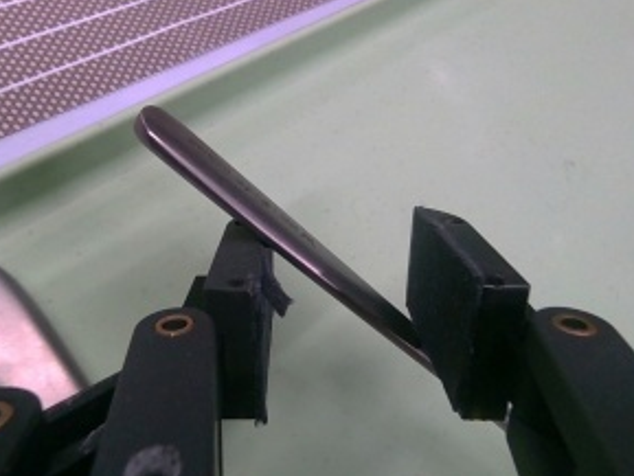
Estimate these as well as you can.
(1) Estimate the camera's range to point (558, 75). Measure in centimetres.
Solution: 20.6 cm or so.
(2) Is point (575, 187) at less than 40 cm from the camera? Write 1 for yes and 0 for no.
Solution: 1
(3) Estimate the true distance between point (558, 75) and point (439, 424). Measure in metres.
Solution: ~0.160 m
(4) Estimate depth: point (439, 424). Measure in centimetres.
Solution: Point (439, 424) sits about 12.3 cm away.
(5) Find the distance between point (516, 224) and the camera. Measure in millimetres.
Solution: Roughly 162 mm from the viewpoint.
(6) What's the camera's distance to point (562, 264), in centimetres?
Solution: Maybe 16.3 cm.
